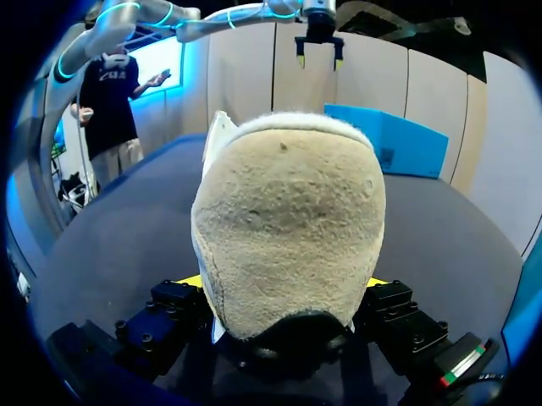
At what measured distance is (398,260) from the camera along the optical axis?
151 mm

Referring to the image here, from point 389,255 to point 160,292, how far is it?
196 millimetres

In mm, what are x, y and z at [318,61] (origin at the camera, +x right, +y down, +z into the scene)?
(349, -1424, 1266)

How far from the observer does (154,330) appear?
0.041 meters

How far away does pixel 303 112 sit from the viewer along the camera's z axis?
151.0 centimetres

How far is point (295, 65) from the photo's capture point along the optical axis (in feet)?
4.034

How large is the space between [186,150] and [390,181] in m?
0.569

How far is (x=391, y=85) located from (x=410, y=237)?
201.7 cm

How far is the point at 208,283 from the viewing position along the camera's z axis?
0.175ft

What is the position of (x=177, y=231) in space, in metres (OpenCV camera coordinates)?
(-0.119, 0.026, 0.176)

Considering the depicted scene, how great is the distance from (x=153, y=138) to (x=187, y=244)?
2.085 metres

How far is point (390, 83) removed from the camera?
128.8cm

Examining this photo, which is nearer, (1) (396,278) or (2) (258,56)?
(1) (396,278)

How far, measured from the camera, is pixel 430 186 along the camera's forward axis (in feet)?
1.104

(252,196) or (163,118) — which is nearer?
(252,196)

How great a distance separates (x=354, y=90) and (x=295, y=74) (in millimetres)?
657

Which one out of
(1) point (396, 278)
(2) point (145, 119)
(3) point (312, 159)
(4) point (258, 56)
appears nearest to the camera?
(3) point (312, 159)

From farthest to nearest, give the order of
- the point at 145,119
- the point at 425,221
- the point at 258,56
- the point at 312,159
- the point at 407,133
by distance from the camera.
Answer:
the point at 145,119 → the point at 258,56 → the point at 407,133 → the point at 425,221 → the point at 312,159

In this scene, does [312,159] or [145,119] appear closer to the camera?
[312,159]

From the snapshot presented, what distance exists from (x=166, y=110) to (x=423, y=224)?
2203 mm

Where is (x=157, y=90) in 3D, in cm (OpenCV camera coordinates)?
(-133.9, -126.1, 122.4)

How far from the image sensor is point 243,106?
1.466 m

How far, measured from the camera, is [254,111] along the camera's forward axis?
1457 mm
